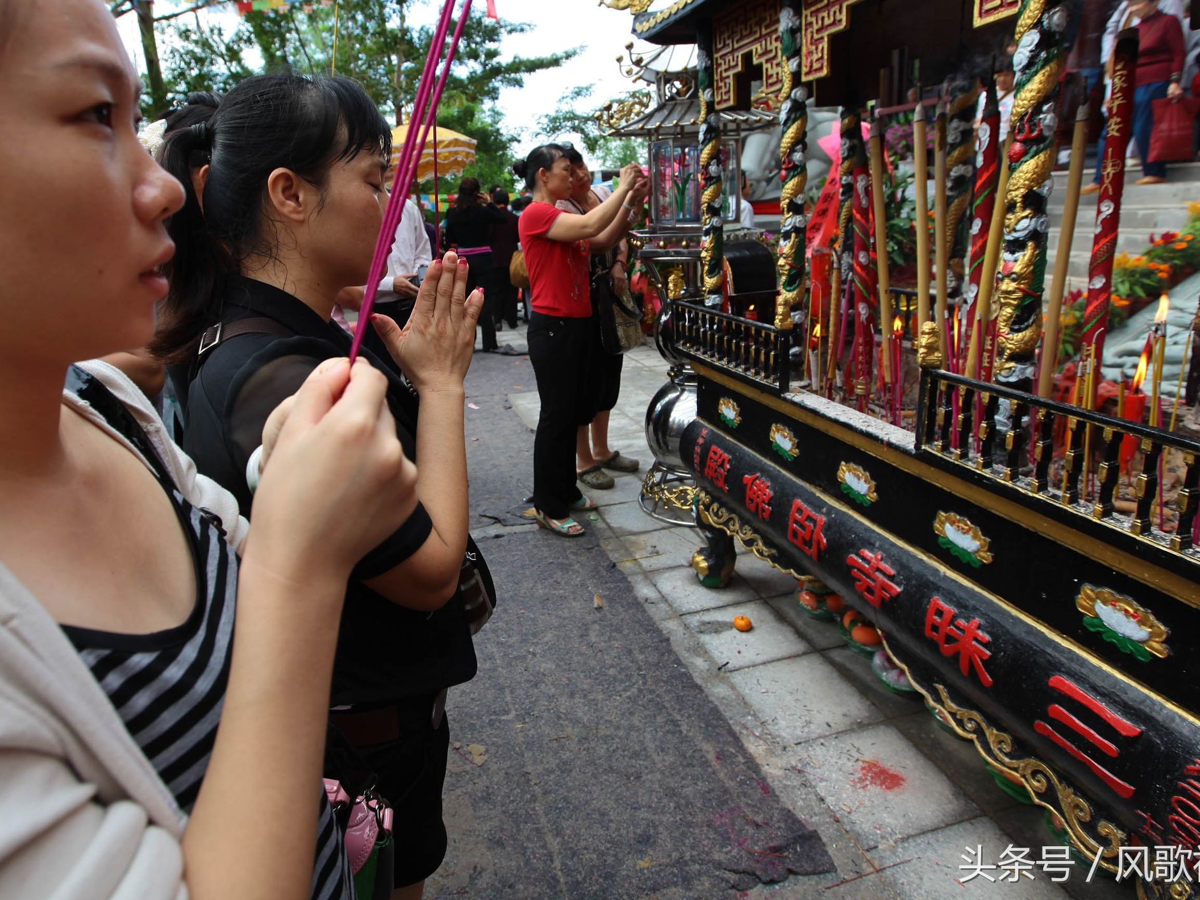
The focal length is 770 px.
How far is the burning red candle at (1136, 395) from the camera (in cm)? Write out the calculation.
Opposite edges: (1147, 340), (1125, 464)
Actual span ~ 34.8 cm
Apparent span = sqrt((1147 - 1125)**2 + (464 - 340)**2) = 126 px
Depth = focal length * actual span / apparent span = 770 * 34.8 / 126 = 212.7 cm
